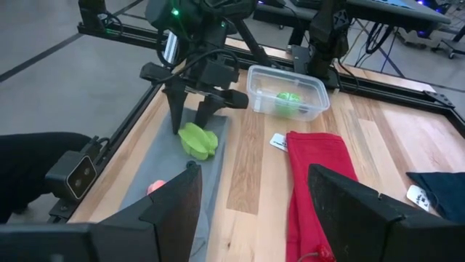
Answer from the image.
Cutting the photo along a vertical line between the white tag at pixel <415, 193> and the round green toy at pixel <286, 109>, which half, right or left, would the white tag at pixel <415, 193> end up in?
a) right b) left
a
If the round green toy at pixel <286, 109> tows the white tag at pixel <415, 193> behind it, which way is the pair heading in the image, left or right?
a) right b) left
b
